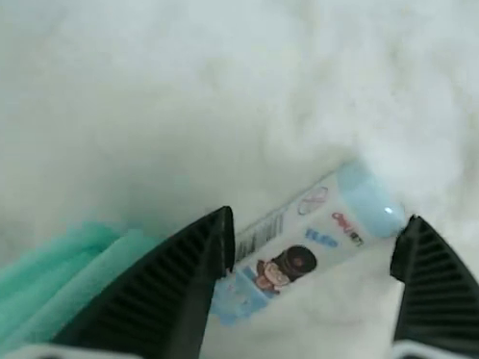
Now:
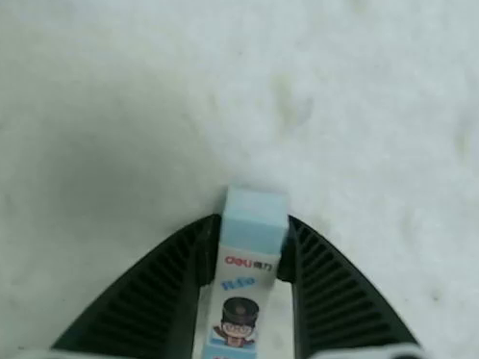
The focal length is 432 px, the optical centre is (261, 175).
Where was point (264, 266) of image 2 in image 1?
moved
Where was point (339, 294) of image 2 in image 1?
on the gripper
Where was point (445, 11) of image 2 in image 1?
out of view
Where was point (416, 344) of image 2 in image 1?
on the gripper
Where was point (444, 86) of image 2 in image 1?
out of view
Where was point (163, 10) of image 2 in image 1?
out of view
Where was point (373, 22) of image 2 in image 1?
out of view
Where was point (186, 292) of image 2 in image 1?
on the gripper
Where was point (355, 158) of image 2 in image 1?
out of view
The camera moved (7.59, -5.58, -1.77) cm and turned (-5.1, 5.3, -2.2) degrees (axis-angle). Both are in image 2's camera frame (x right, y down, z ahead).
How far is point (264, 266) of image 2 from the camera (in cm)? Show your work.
Same point in image 1: it moved, so can't triangulate
Estimated depth ≈ 12.9 cm
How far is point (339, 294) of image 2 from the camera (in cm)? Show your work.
Same point in image 1: it moves with the camera, so can't triangulate
Estimated depth ≈ 10.1 cm
